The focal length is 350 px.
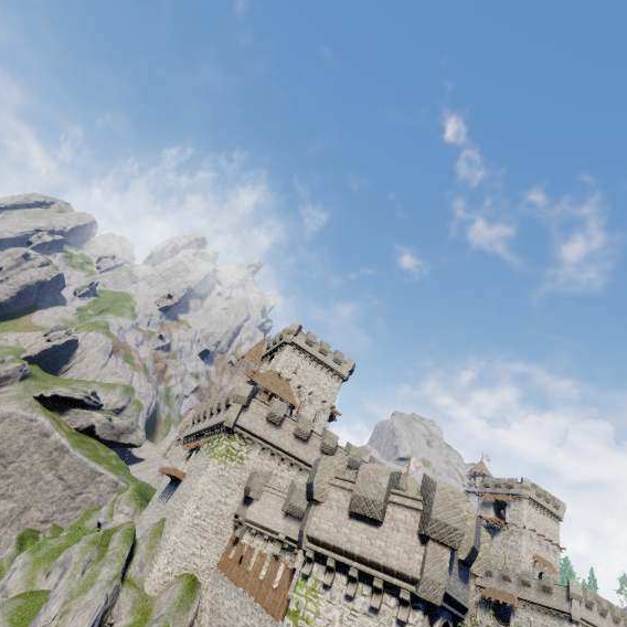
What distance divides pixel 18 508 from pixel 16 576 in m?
25.4

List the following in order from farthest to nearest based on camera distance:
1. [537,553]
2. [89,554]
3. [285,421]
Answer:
1. [537,553]
2. [285,421]
3. [89,554]

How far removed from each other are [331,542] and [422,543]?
355 centimetres

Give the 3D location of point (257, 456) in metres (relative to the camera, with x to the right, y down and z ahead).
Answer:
(-4.71, 12.38, 30.20)

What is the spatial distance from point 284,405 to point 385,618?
68.5ft

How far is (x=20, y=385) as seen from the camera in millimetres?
67489

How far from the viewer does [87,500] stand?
51431mm

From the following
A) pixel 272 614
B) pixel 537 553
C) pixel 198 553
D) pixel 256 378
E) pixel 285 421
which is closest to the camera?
pixel 272 614

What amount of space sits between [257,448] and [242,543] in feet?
23.7

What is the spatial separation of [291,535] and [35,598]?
21211 mm

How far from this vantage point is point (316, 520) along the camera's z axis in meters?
14.7

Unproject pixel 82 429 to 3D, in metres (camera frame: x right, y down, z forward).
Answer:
(-38.93, 20.01, 60.74)

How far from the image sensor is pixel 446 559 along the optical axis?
12.1 m

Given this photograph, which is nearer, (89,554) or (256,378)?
(89,554)

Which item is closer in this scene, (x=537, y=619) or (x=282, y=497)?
(x=282, y=497)

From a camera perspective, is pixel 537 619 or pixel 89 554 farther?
pixel 537 619

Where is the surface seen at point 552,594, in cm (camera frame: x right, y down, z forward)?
(3182, 3759, 4547)

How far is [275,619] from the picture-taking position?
55.4 ft

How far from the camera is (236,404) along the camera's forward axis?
101 feet

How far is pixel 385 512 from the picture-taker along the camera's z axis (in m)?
13.6

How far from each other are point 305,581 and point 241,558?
13.6 meters

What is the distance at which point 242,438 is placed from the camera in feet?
98.4

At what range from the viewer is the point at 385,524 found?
43.8 feet
